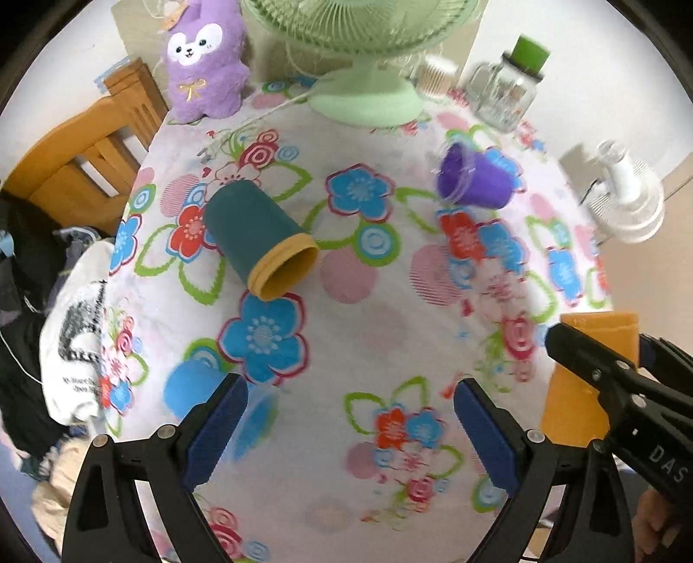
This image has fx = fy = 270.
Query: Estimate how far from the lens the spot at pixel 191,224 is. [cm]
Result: 25.5cm
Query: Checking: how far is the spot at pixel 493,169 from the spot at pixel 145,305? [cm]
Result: 40.3cm
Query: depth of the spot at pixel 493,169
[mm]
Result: 229mm
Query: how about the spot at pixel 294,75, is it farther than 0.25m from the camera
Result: Yes
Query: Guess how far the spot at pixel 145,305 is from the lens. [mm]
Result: 228mm
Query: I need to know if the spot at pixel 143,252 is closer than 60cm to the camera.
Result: Yes
